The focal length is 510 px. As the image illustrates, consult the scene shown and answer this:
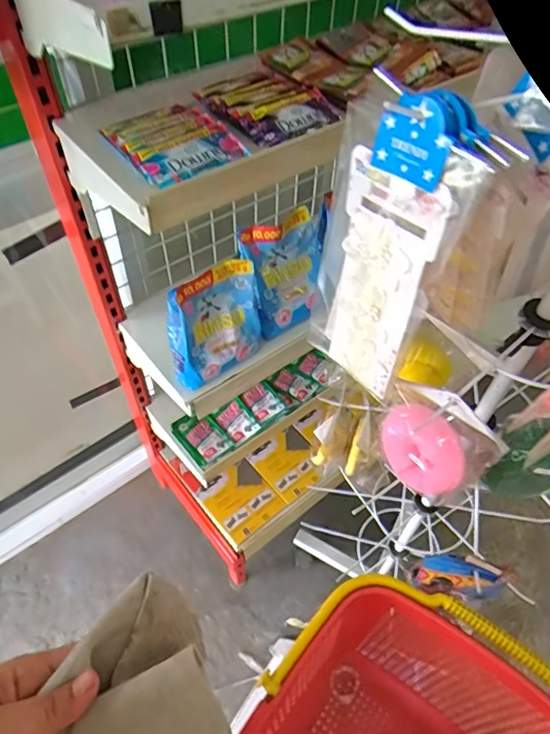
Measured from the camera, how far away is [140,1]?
395 millimetres

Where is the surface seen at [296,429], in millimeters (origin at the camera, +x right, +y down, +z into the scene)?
(55, 157, 1274)

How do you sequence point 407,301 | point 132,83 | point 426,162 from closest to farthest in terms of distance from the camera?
point 426,162 < point 407,301 < point 132,83

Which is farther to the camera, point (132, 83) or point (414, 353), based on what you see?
point (132, 83)

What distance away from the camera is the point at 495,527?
1363 mm

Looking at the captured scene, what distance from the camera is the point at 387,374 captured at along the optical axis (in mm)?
418

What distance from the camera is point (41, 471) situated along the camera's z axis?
4.416 feet

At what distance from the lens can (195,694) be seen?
0.272 meters

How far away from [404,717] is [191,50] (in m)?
0.906

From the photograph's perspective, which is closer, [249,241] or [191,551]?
[249,241]

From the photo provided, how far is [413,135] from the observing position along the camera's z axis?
11.45 inches

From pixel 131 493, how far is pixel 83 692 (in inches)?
47.42

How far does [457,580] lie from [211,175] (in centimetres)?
52.0

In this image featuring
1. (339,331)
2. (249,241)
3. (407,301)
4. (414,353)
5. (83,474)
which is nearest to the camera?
(407,301)

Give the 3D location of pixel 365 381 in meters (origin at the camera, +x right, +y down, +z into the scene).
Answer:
(0.079, 0.013, 0.441)

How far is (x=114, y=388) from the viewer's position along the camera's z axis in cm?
131.8

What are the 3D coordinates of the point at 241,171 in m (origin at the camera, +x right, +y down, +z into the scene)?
(-0.037, -0.212, 0.547)

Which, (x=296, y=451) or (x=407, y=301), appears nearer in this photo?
(x=407, y=301)

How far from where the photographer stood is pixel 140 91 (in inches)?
26.99

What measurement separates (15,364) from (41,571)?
0.560 m

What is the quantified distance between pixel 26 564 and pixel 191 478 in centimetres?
52.4

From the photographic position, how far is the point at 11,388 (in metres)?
1.157

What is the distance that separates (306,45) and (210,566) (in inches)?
45.01
